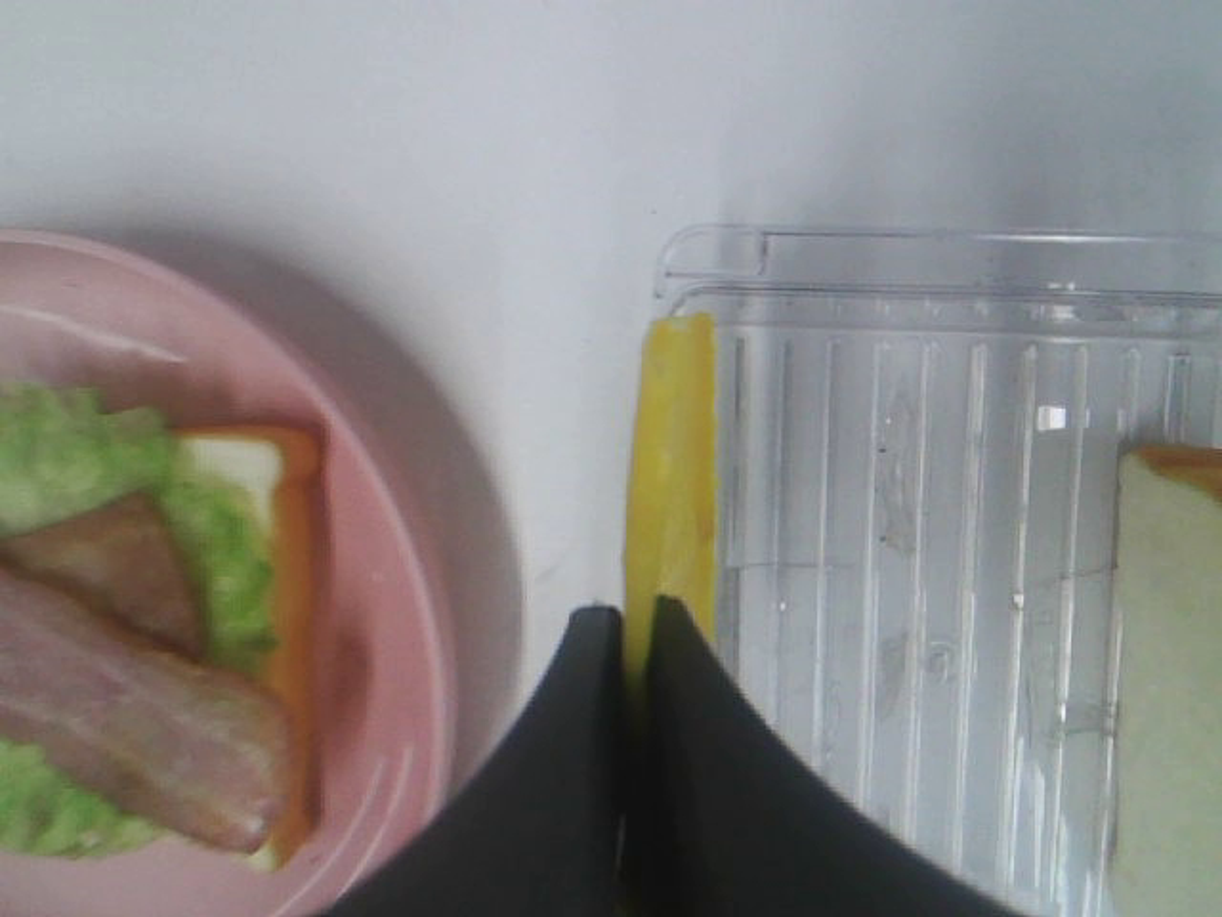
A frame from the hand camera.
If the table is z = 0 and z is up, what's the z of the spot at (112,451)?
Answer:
28 mm
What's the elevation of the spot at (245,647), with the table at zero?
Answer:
28 mm
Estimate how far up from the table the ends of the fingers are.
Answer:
121 mm
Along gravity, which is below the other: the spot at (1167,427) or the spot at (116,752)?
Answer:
the spot at (1167,427)
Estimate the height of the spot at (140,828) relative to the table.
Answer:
31 mm
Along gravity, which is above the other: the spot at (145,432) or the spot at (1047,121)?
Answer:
the spot at (145,432)
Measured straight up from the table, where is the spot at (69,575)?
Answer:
33 mm
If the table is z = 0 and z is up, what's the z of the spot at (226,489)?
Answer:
26 mm
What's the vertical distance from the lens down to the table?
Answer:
236 mm
